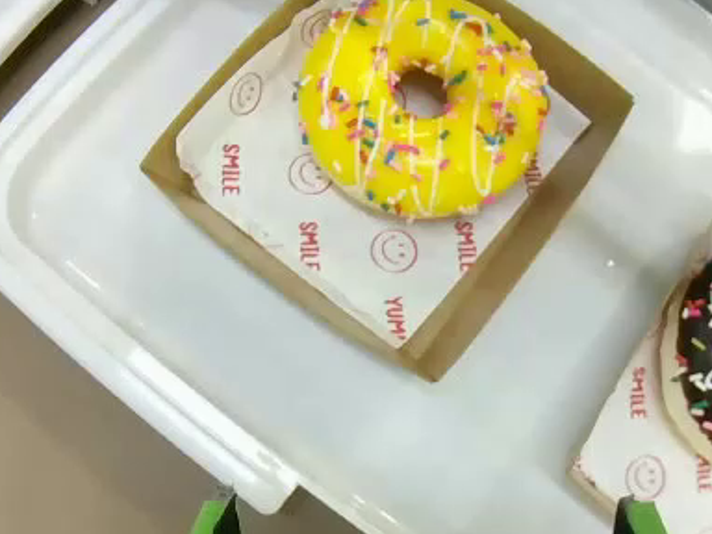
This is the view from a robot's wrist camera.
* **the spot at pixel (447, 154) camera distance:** 23.2 cm
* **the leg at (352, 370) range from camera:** leg not found
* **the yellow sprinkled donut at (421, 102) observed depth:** 26.1 cm
